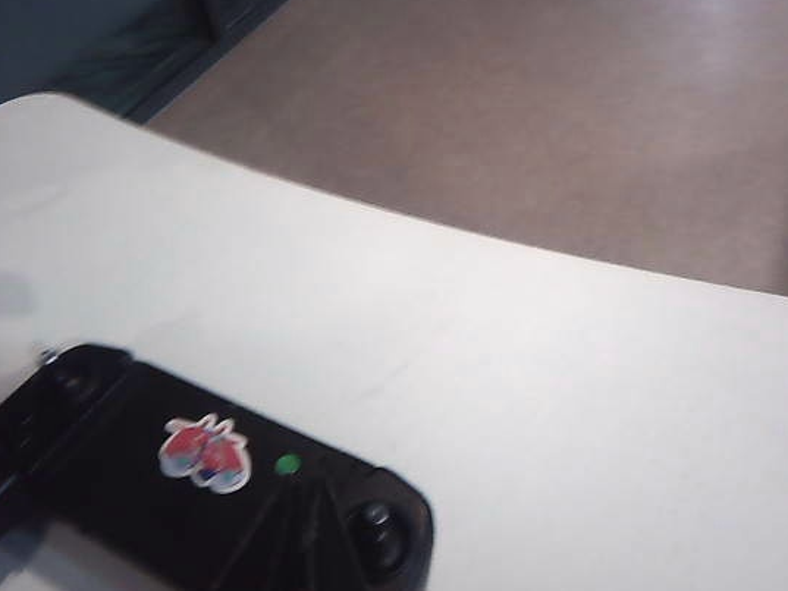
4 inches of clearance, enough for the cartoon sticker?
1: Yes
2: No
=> 1
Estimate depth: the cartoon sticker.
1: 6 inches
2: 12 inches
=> 2
